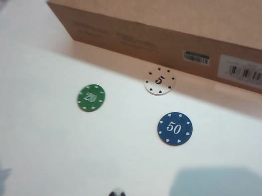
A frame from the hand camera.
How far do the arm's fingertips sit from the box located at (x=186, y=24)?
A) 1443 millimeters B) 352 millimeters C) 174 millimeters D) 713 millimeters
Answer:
C)
